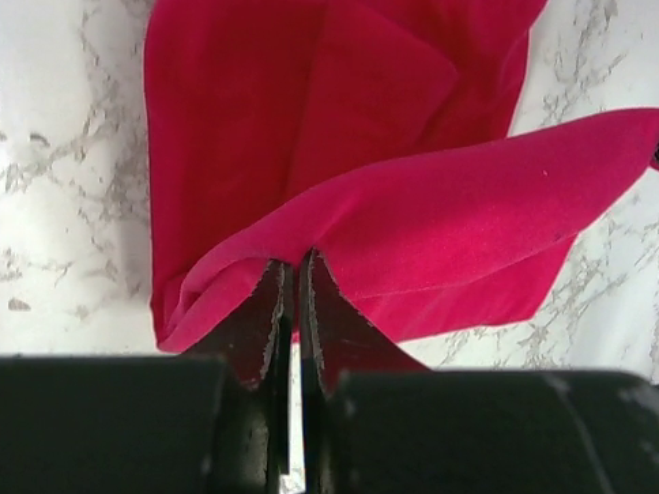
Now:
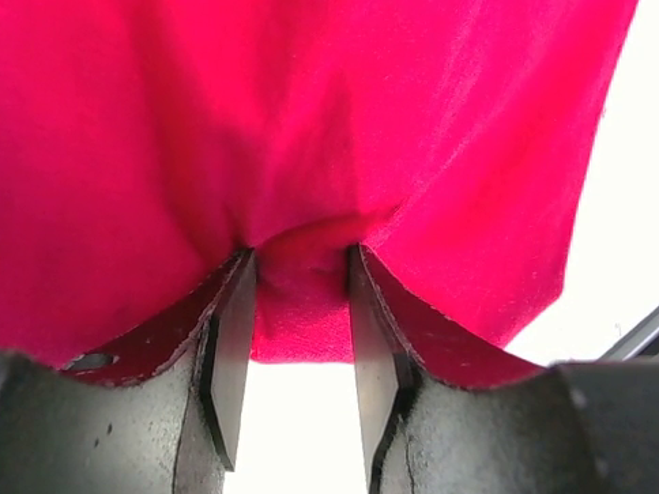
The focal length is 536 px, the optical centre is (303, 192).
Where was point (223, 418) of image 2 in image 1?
on the gripper
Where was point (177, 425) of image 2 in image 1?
on the gripper
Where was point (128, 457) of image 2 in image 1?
on the gripper
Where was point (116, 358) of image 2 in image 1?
on the gripper
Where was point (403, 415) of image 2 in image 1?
on the gripper
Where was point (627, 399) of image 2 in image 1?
on the gripper
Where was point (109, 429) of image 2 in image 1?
on the gripper
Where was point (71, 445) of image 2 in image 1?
on the gripper
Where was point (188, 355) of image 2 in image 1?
on the gripper
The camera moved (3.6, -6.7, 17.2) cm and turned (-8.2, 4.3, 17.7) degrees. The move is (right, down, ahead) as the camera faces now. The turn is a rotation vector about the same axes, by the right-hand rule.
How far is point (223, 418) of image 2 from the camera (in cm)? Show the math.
In image 1: it moves with the camera, so can't triangulate
Depth: about 9.5 cm
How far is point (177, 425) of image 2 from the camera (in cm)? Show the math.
In image 1: it moves with the camera, so can't triangulate
Depth: about 6.2 cm
